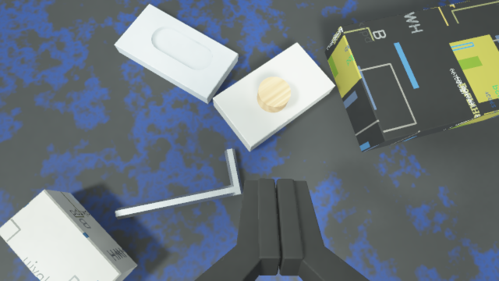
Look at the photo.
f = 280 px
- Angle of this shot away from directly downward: 16 degrees
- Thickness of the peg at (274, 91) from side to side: 2 cm
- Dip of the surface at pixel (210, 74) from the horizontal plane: 0 degrees
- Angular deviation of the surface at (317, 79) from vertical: 90 degrees
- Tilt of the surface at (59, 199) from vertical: 1 degree
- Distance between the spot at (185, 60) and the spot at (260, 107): 7 cm
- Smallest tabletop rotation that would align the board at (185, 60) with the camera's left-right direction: 31 degrees
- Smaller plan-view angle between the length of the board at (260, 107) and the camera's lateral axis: 37 degrees
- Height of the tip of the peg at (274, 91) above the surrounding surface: 1 cm
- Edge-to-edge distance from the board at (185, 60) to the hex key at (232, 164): 4 cm
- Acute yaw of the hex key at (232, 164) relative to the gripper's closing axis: 13 degrees
